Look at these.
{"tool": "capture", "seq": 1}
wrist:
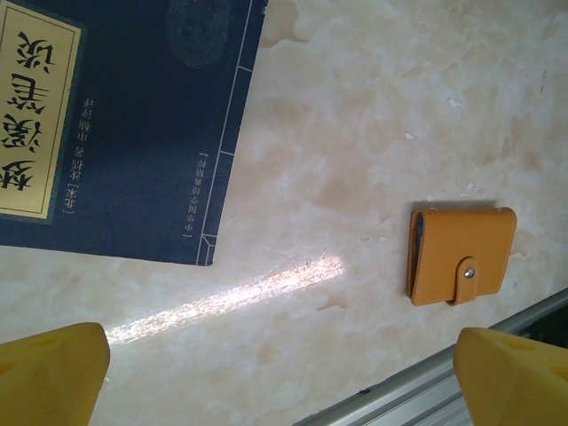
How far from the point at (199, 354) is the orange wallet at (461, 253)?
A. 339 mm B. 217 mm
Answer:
B
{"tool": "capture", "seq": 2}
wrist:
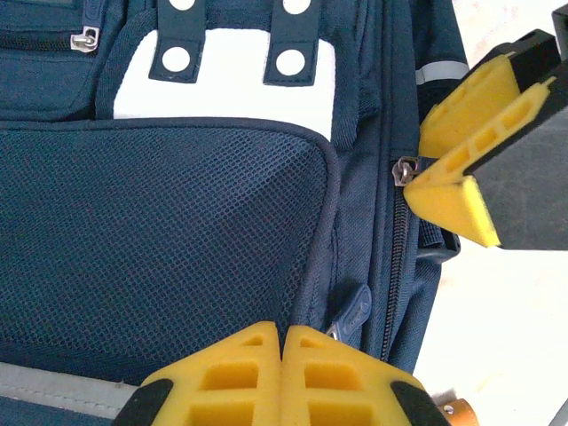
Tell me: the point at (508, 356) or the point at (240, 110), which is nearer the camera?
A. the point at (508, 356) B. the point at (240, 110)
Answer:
B
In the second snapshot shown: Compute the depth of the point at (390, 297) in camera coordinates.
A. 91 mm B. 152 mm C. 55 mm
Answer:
B
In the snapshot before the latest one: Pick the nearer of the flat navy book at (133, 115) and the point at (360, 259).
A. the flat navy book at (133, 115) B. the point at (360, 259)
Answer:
A
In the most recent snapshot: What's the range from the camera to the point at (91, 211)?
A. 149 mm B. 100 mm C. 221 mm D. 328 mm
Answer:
A
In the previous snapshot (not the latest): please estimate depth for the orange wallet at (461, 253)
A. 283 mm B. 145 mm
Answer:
A
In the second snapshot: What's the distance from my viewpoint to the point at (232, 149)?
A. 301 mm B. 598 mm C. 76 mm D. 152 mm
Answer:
D
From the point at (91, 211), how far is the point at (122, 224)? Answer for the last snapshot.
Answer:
17 mm
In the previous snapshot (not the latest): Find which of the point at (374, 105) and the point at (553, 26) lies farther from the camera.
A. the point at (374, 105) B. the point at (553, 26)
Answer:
B
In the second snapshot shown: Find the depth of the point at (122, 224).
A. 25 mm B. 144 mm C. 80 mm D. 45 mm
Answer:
B
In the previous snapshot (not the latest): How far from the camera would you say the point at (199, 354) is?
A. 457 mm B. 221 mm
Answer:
B
